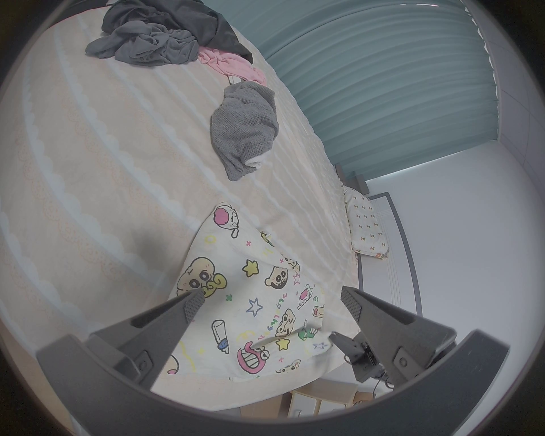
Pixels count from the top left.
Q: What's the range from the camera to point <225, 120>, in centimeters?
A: Maybe 20.6 cm.
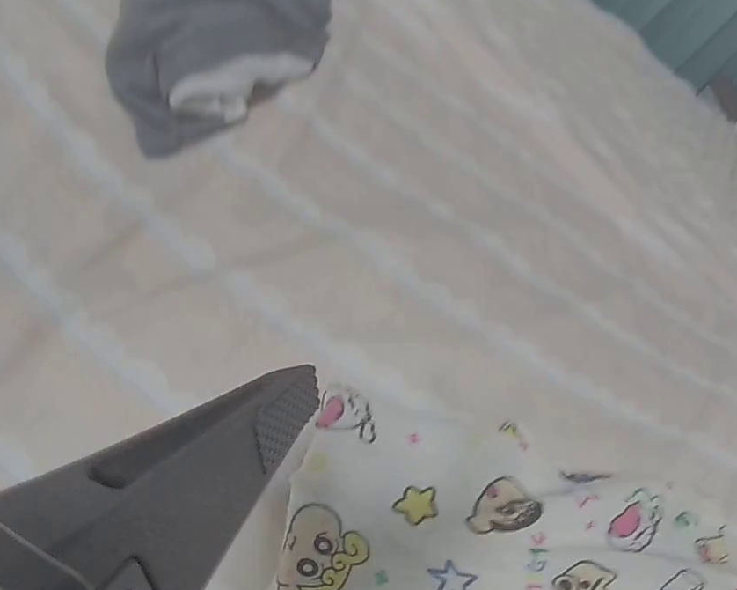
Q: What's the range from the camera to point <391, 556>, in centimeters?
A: Maybe 22.7 cm.
